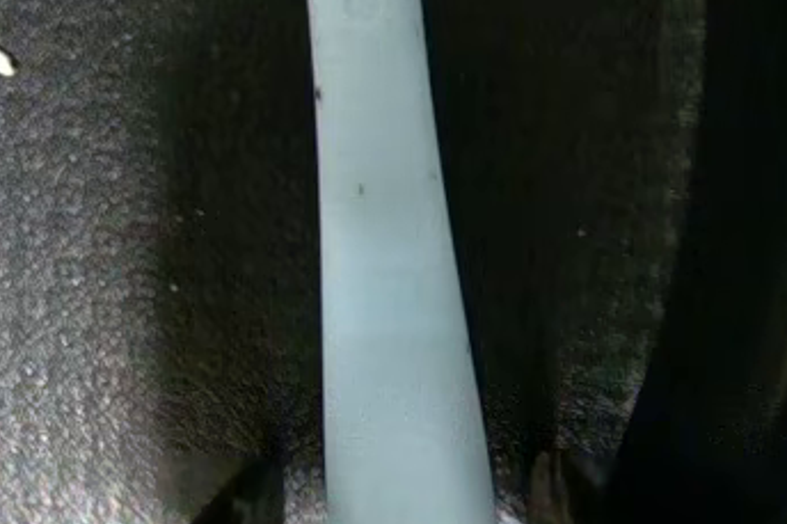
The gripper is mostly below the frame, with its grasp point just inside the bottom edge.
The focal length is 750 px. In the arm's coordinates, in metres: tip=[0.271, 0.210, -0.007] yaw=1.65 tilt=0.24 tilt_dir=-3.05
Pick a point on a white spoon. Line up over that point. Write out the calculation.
White spoon: at (410, 499)
Going straight down, the gripper lands at: (405, 510)
Error right in the image ≈ 0.001 m
Error up in the image ≈ 0.001 m
Image right, in the arm's axes = (cos(yaw), sin(yaw)) = (cos(1.65), sin(1.65)) = (-0.079, 0.997)
Image up, in the arm's axes = (-sin(yaw), cos(yaw)) = (-0.997, -0.079)
Move = error right · image right + error up · image up = 0.001 · (-0.079, 0.997) + 0.001 · (-0.997, -0.079) = (-0.001, 0.001) m
Target = tip + move = (0.271, 0.210) + (-0.001, 0.001) = (0.270, 0.211) m
Length of the move = √((-0.001)² + 0.001²) = 0.001 m
Lined up to begin with (within 0.02 m)? 0.001 < 0.02, so yes
